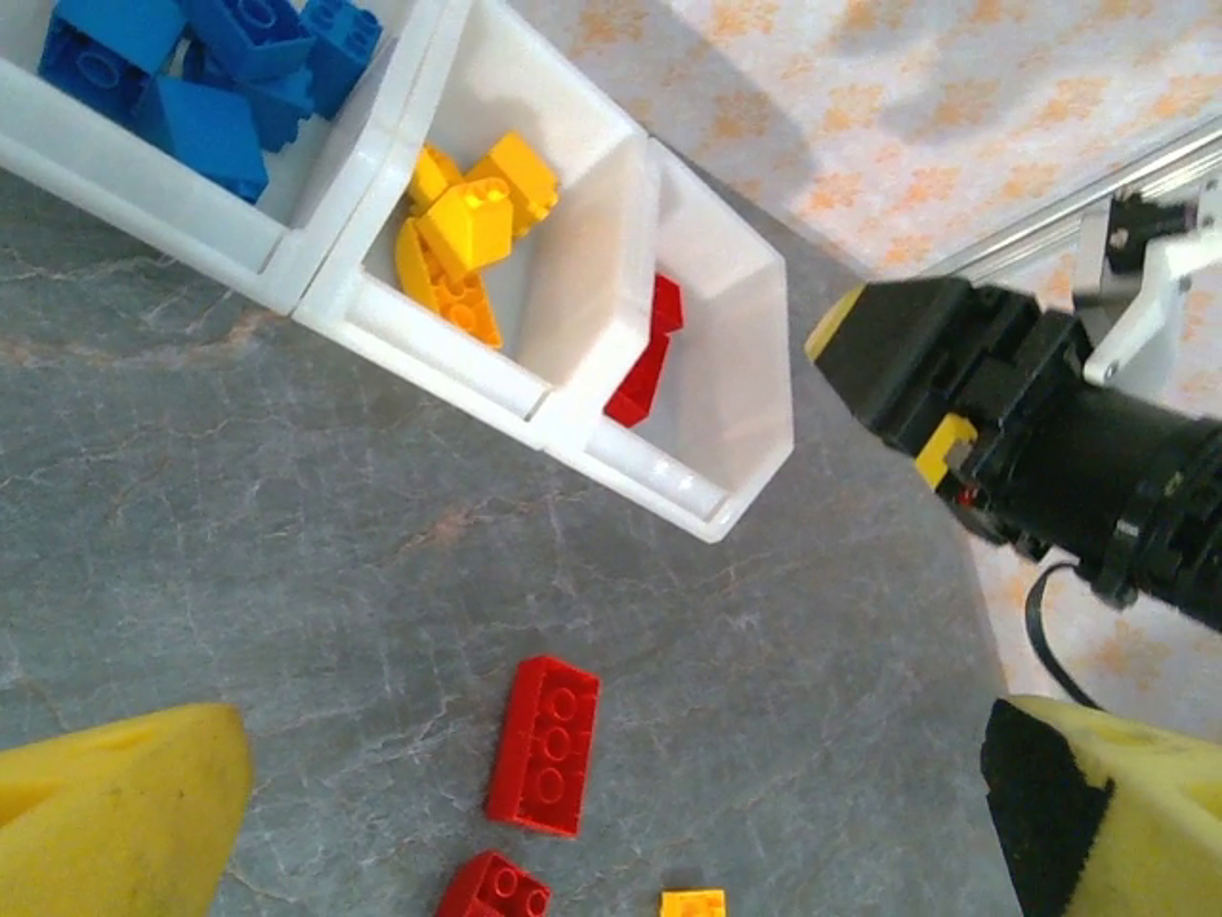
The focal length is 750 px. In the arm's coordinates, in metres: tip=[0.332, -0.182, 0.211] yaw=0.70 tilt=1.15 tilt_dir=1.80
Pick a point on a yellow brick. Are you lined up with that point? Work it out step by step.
Yellow brick: pixel (440, 172)
Where the gripper would land if lowered vertically: (144, 810)
Offset right in the picture ≈ 0.038 m
Offset up in the picture ≈ 0.257 m
Picture right, in the arm's axes = (cos(yaw), sin(yaw)) = (cos(0.70), sin(0.70)) = (0.765, 0.644)
Picture up, in the arm's axes = (-sin(yaw), cos(yaw)) = (-0.644, 0.765)
Move = offset right * picture right + offset up * picture up = 0.038 * (0.765, 0.644) + 0.257 * (-0.644, 0.765) = (-0.136, 0.221) m
Target = tip + move = (0.332, -0.182) + (-0.136, 0.221) = (0.196, 0.039) m
Distance to move = sqrt((-0.136)^2 + 0.221^2) = 0.259 m
Lined up (within 0.02 m)? 0.259 >= 0.02, so no
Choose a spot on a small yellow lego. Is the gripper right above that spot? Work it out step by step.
Small yellow lego: pixel (510, 161)
Where the gripper would land if lowered vertically: (144, 810)
Offset right in the picture ≈ 0.080 m
Offset up in the picture ≈ 0.304 m
Picture right, in the arm's axes = (cos(yaw), sin(yaw)) = (cos(0.70), sin(0.70)) = (0.765, 0.644)
Picture up, in the arm's axes = (-sin(yaw), cos(yaw)) = (-0.644, 0.765)
Move = offset right * picture right + offset up * picture up = 0.080 * (0.765, 0.644) + 0.304 * (-0.644, 0.765) = (-0.135, 0.284) m
Target = tip + move = (0.332, -0.182) + (-0.135, 0.284) = (0.197, 0.102) m
Distance to move = sqrt((-0.135)^2 + 0.284^2) = 0.314 m
Lined up (within 0.02 m)? 0.314 >= 0.02, so no
